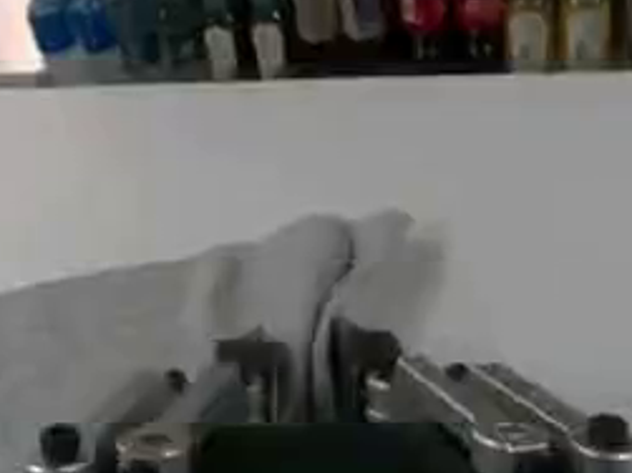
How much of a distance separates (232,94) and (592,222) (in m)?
0.170

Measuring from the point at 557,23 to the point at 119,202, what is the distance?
89.6 centimetres

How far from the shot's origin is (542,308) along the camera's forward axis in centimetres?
22.9

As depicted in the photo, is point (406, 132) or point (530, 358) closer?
point (530, 358)

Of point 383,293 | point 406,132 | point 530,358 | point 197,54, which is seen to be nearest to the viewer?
point 530,358

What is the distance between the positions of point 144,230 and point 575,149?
0.150 m

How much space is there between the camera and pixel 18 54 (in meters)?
2.108

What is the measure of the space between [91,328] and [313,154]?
0.104 meters

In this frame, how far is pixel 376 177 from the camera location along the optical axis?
0.950ft

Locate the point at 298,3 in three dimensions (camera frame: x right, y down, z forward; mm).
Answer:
(-25, -317, 1119)

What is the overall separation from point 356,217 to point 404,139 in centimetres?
4.9

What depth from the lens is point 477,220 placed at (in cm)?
26.3

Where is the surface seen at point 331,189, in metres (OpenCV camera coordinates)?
(0.005, -0.016, 0.288)

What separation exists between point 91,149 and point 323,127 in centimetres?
9.7

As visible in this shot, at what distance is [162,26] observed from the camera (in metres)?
1.203

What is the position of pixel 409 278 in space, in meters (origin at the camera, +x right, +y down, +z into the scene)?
(0.027, 0.012, 0.247)

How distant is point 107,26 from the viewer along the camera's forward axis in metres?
1.232

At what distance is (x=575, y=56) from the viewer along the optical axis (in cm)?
107.0

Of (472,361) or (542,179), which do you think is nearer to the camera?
(472,361)

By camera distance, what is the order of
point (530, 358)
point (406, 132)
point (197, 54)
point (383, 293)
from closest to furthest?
1. point (530, 358)
2. point (383, 293)
3. point (406, 132)
4. point (197, 54)

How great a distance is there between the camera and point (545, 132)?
298 mm

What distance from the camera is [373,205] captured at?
0.277 metres
